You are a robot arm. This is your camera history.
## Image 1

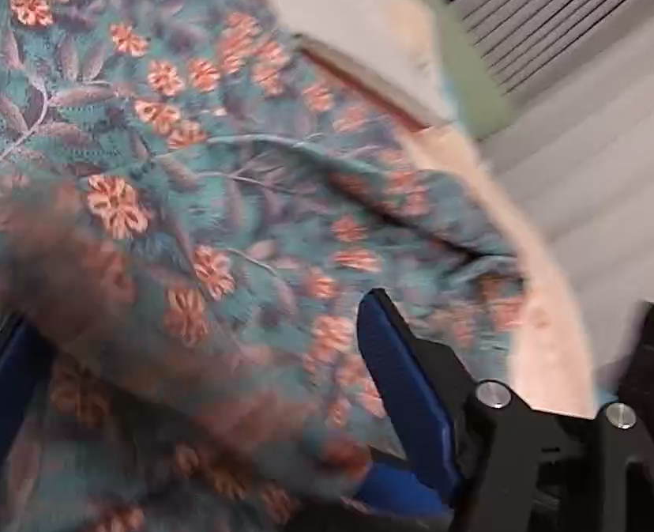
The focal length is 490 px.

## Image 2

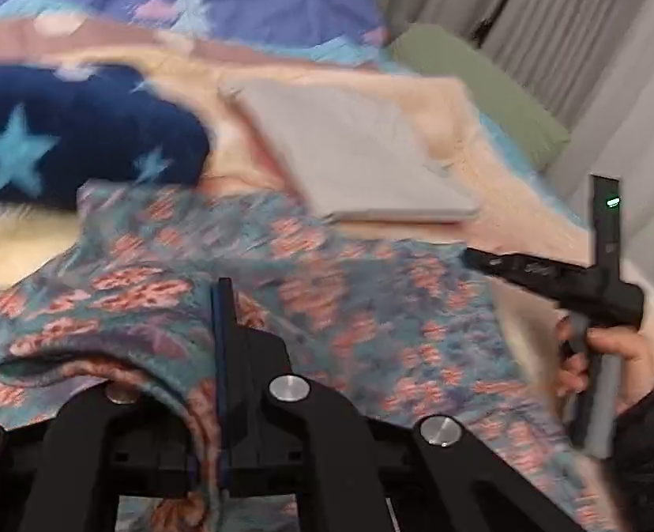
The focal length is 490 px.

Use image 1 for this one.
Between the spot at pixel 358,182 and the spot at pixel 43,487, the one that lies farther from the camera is the spot at pixel 358,182.
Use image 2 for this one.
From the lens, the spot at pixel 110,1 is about 74.2 centimetres away.
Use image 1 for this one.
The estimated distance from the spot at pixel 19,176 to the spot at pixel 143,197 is 4.1 centimetres.
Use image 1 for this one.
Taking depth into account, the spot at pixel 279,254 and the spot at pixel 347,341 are 4.3 centimetres apart.
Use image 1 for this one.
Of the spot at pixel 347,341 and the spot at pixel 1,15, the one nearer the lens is the spot at pixel 1,15.
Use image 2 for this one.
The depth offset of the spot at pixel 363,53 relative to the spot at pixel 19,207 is 79.8 centimetres.
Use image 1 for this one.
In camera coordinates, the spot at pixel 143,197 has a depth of 13.8 centimetres.
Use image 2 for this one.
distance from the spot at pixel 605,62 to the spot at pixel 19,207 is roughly 146.4 centimetres
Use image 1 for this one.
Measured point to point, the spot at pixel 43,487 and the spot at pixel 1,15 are 13.9 centimetres apart.
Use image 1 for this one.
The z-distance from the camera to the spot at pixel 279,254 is 18.3 centimetres.
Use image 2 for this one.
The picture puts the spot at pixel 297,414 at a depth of 7.8 centimetres.
